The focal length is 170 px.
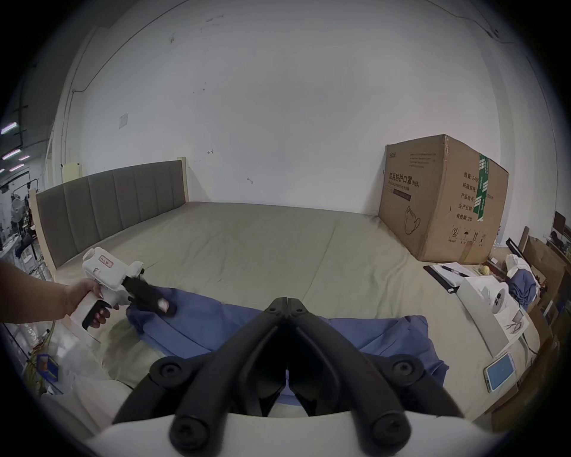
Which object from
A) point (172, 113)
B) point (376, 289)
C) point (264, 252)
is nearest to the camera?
point (376, 289)

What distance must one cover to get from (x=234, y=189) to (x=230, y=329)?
3.567 feet

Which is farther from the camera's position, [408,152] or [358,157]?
[358,157]

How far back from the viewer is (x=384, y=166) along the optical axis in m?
0.957

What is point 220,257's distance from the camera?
1.702 feet

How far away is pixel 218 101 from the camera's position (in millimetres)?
970

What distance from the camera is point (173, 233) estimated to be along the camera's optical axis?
67.2 cm

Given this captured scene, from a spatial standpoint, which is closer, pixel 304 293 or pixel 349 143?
pixel 304 293

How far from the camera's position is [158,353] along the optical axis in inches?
7.60

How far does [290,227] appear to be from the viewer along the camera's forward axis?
0.782 m

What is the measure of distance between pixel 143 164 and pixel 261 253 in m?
0.982

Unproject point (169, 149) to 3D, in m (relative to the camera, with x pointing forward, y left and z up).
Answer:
(1.154, 1.009, 0.694)

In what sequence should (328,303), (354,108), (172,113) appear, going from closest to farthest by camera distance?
(328,303)
(354,108)
(172,113)

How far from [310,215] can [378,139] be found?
695mm

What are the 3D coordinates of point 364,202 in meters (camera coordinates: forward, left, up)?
(1.074, -0.544, 0.179)

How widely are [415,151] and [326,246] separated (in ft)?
2.015

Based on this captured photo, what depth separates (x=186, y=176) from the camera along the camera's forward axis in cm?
121.9

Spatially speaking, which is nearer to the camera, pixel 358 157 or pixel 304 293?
pixel 304 293

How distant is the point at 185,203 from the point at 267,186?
2.332 ft

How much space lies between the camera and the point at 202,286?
384 millimetres

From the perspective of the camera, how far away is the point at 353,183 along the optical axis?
1044mm

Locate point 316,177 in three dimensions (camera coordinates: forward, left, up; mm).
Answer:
(1074, -207, 341)

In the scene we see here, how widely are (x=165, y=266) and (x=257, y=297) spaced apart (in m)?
0.328
